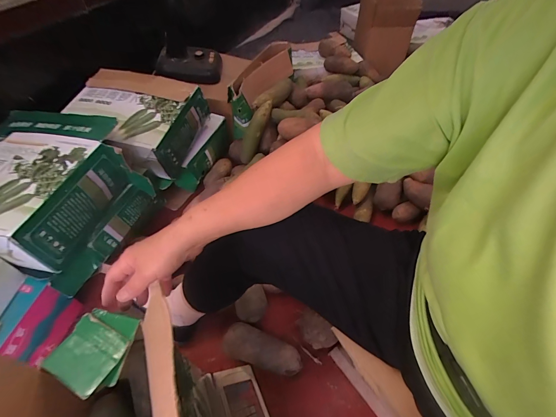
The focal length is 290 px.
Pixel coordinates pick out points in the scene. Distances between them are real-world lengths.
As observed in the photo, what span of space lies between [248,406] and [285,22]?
2267mm

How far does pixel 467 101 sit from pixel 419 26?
5.637 feet

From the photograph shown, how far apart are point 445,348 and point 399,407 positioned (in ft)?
0.618

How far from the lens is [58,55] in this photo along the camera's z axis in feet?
3.209

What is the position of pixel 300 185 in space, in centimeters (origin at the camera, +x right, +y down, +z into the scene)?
(2.7, -2.7, 35.0)

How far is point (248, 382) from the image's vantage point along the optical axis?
23.57 inches

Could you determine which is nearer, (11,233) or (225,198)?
(225,198)

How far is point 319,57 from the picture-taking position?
1444 mm

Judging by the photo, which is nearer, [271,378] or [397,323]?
[397,323]

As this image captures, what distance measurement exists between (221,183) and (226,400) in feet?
1.912

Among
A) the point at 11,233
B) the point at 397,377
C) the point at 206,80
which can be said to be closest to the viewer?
the point at 397,377

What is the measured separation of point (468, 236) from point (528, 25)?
0.492ft

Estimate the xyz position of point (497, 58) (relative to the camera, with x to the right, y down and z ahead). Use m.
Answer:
(0.151, -0.103, 0.200)

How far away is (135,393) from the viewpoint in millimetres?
394

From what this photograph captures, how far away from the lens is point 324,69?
1.350 meters

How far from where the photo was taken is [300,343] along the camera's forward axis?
2.192 ft

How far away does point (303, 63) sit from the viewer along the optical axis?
133.4 centimetres

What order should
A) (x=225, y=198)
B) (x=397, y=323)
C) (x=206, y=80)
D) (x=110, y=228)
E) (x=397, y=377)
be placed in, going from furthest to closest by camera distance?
(x=206, y=80) > (x=110, y=228) > (x=397, y=377) > (x=397, y=323) > (x=225, y=198)

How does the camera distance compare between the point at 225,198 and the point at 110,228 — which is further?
the point at 110,228

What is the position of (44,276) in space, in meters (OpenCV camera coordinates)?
(-0.490, 0.143, 0.613)

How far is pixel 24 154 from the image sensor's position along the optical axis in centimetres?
65.6

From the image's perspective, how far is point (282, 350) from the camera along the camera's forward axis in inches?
23.70

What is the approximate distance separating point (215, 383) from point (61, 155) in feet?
1.912
